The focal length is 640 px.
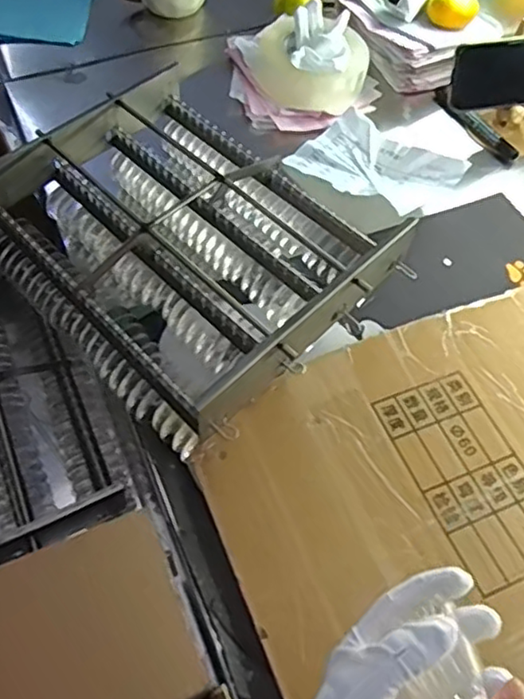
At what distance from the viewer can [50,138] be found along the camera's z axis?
0.573 m

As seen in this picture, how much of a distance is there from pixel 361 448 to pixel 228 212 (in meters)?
0.267

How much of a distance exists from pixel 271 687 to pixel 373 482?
6.46 inches

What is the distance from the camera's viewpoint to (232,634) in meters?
0.478

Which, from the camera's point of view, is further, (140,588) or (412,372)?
(412,372)

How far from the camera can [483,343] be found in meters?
0.613

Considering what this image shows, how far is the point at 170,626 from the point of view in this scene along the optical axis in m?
0.457

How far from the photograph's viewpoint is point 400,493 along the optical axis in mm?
540

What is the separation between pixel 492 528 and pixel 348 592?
5.00 inches

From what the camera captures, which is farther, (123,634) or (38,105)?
(38,105)

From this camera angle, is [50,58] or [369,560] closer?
[369,560]

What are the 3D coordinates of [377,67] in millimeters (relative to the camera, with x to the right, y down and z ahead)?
(150, -367, 800)

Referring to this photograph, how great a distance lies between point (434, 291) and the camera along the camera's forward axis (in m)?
0.652

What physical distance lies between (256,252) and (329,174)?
0.202m

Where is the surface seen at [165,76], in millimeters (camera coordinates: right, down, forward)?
(-100, -286, 626)

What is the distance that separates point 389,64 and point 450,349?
0.418 meters

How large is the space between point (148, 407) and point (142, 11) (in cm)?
63.9

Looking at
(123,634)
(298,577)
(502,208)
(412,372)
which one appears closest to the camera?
(123,634)

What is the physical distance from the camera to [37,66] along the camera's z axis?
30.84 inches

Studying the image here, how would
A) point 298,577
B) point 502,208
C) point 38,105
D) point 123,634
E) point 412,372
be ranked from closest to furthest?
point 123,634, point 298,577, point 412,372, point 502,208, point 38,105

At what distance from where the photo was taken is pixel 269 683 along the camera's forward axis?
0.466 meters

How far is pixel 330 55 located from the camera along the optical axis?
0.749 metres

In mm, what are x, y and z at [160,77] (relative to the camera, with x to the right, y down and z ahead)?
(-104, -282, 622)
